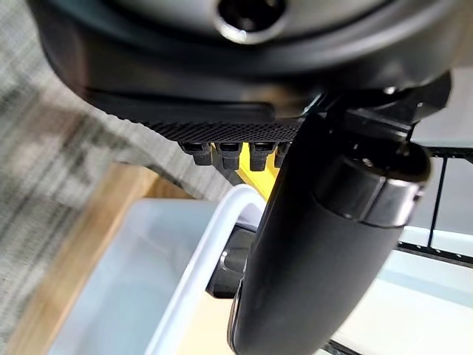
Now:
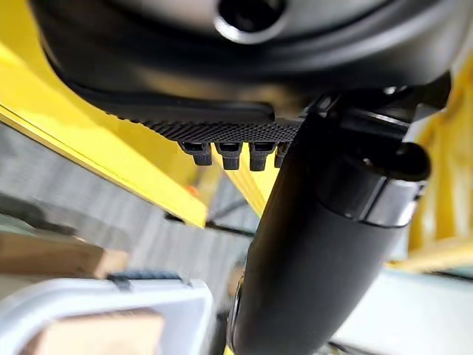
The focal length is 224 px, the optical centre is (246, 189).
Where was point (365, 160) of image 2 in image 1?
on the gripper
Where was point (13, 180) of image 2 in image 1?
[174, 155]
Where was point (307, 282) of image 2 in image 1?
on the gripper
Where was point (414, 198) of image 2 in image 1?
on the gripper
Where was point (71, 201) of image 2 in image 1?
[199, 177]
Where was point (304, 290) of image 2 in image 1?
on the gripper
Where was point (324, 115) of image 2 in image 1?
on the gripper
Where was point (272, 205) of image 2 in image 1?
on the gripper
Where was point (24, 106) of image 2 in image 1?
hidden
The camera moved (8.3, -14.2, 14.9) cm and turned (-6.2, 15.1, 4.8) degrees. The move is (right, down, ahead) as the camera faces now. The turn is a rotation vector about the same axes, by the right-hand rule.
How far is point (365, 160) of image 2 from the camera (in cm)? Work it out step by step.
In image 1: it moves with the camera, so can't triangulate
Estimated depth ≈ 5.4 cm
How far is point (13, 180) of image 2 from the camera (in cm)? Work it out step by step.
In image 1: (174, 155)
Lens distortion: small
With the camera's turn undone = (174, 155) rotated by (6.2, -15.1, -4.8) degrees = (94, 133)
Parallax in x = 94 - 13 = 81 px
Pixels from centre = 94 - 246 = -152 px
Depth = (focal length · move right - pixels from centre · move ahead) / parallax = (224 · 8.3 - (-152) · 14.9) / 81 = (1859.2 - (-2264.8)) / 81 = 4124 / 81 = 50.9 cm
